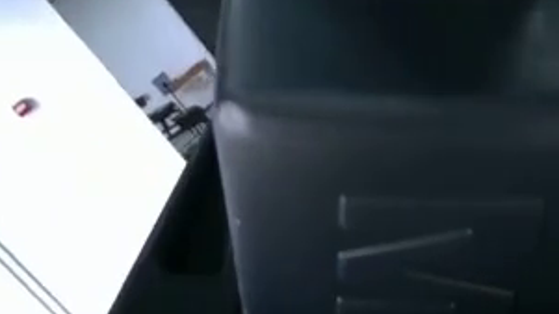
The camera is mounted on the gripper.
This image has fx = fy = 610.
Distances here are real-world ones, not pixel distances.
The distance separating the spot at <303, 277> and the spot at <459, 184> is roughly 2 centimetres.
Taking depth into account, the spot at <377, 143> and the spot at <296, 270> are 2 centimetres apart.
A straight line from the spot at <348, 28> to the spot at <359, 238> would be 2 centimetres long.
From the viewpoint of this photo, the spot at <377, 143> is 5 centimetres away.
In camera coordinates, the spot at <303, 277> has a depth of 6 centimetres.
